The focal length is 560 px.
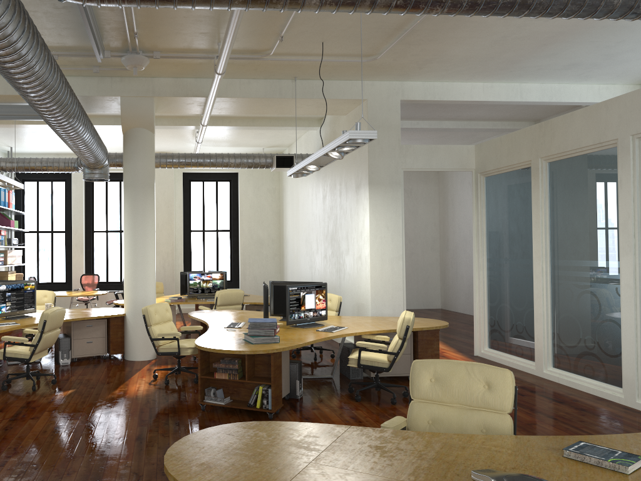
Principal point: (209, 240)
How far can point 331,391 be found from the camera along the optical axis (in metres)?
6.82

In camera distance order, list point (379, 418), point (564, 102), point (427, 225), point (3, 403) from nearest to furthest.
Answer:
point (379, 418), point (3, 403), point (564, 102), point (427, 225)

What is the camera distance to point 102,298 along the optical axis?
15.3 metres

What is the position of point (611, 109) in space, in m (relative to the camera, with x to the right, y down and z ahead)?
(4.52, -1.48, 6.25)

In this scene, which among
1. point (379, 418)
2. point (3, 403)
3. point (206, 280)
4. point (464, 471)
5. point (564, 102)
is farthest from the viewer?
point (206, 280)

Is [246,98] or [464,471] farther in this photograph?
[246,98]

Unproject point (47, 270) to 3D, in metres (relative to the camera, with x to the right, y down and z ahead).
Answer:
(-6.11, 1.15, 20.99)

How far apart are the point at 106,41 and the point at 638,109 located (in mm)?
6126

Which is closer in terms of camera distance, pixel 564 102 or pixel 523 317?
pixel 523 317

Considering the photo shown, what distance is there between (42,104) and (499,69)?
6745 millimetres

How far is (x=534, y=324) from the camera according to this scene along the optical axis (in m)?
7.63

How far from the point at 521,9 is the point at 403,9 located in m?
0.83

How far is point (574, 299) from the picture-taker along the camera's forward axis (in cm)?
695

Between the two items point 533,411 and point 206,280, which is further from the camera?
point 206,280

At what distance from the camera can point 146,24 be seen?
261 inches

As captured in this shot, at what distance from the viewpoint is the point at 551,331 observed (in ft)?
24.2

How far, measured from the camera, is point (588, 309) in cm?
671

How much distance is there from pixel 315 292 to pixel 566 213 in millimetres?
3326

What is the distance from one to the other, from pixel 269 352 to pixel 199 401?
104 centimetres

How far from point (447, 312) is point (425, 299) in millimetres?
1098

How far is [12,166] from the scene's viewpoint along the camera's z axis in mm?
11817

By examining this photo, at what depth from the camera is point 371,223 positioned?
29.1 ft

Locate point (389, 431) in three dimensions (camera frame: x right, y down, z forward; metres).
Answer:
(0.98, 1.05, 3.04)
